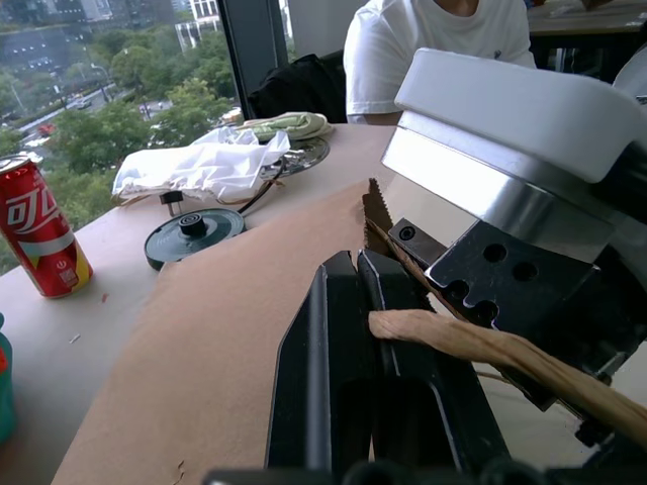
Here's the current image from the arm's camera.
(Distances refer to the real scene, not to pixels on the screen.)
What's the distance between point column 443, row 262 and point column 580, row 166? Answer in a sentence. Point column 443, row 262 and point column 580, row 166 are 42 millimetres apart.
Does the camera see point column 369, row 42 from a shorter distance than point column 580, row 166? No.
farther from camera: point column 195, row 165 than point column 414, row 113? Yes.
distance from camera to point column 229, row 29? Answer in a sentence. Point column 229, row 29 has a depth from the camera of 1102 millimetres.
Need to know if point column 443, row 262 is further from the camera than point column 597, row 211. Yes.
What distance separates point column 597, row 211 from point column 414, row 113? Answer in a sentence. In the real scene, point column 597, row 211 and point column 414, row 113 are separated by 43 millimetres, point to point.
Measure how far point column 195, row 165 and point column 369, row 42 are from each other. Answer in a sentence. A string stretched from point column 195, row 165 to point column 369, row 42 would measure 482 millimetres.
